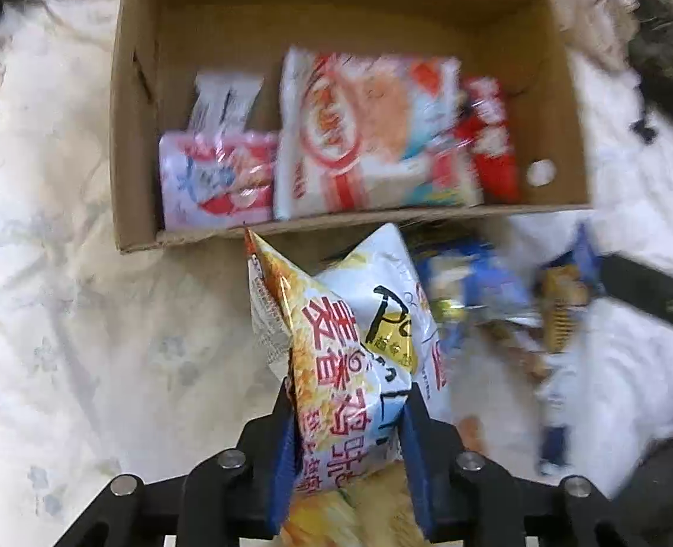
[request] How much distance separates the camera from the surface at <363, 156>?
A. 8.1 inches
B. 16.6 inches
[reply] A
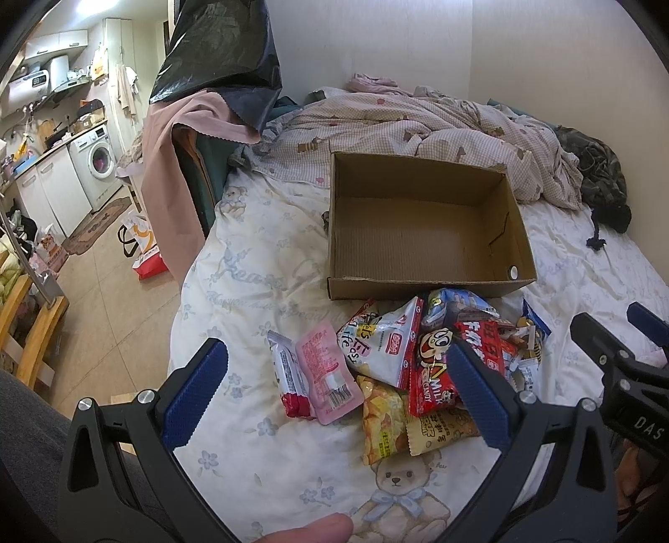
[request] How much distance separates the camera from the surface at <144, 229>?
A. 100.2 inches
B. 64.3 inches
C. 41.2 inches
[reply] C
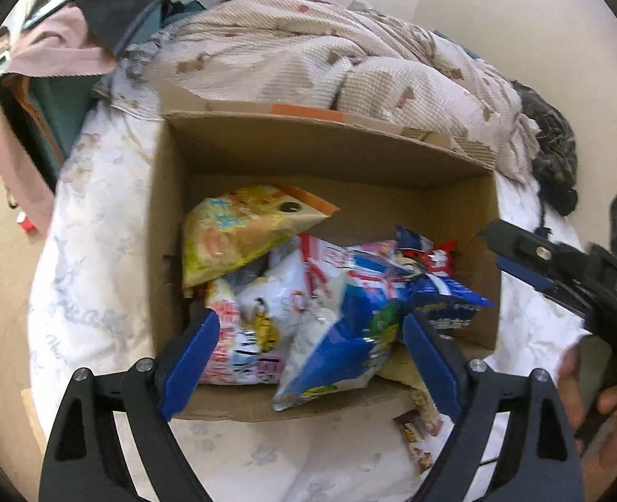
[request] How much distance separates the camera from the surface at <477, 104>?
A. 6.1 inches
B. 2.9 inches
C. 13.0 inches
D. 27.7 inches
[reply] C
